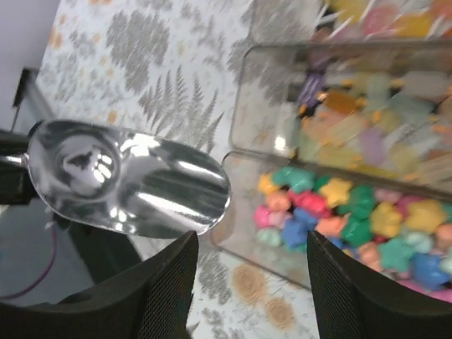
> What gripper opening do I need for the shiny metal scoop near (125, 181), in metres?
I'd estimate 0.057 metres.
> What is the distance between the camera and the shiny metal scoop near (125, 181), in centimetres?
The depth is 18.4 centimetres.
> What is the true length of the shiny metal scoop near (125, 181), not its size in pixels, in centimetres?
It measures roughly 11.0 centimetres.
